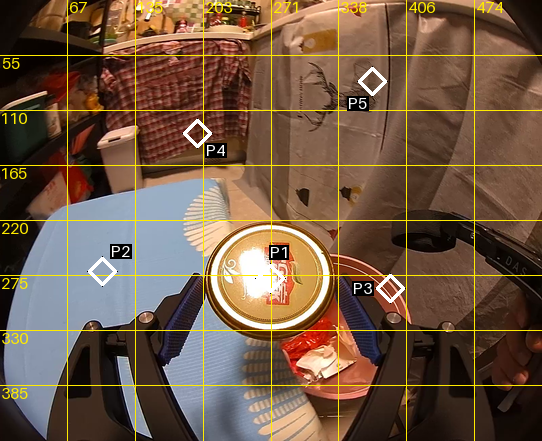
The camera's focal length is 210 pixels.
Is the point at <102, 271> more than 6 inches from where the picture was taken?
Yes.
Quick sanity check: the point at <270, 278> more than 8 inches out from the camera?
No.
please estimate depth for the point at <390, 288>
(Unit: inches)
Approx. 12.3 inches.
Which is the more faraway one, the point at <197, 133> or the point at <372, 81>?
The point at <197, 133>.
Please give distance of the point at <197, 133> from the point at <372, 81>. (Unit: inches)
Approx. 37.9 inches.
